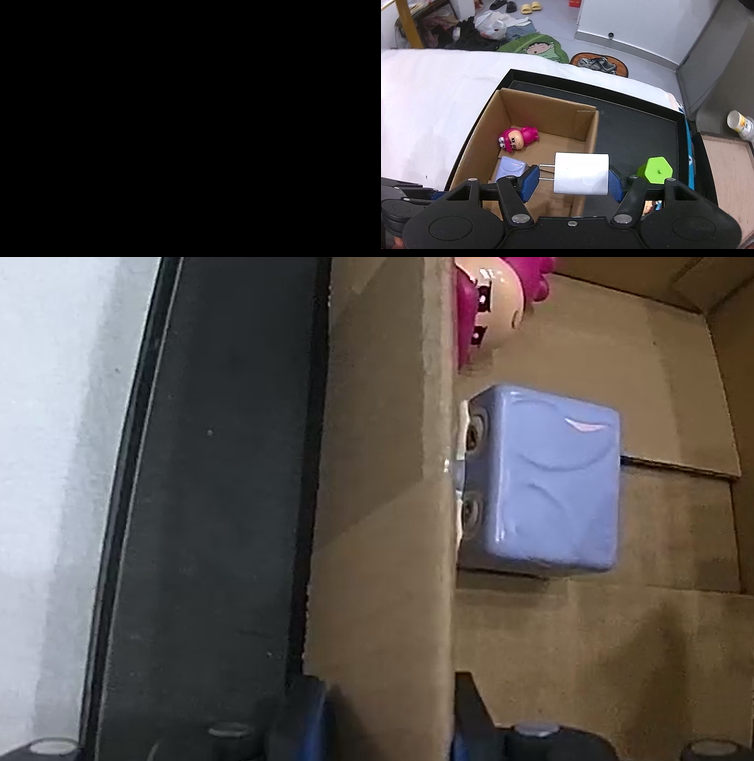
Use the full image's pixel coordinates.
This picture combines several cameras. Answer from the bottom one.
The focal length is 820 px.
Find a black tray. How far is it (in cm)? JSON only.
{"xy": [177, 448], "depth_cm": 21.6}
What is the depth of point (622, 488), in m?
0.26
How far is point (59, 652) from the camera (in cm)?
18.9
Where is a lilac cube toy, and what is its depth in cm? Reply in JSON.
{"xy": [543, 481], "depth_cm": 19.6}
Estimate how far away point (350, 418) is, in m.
0.17
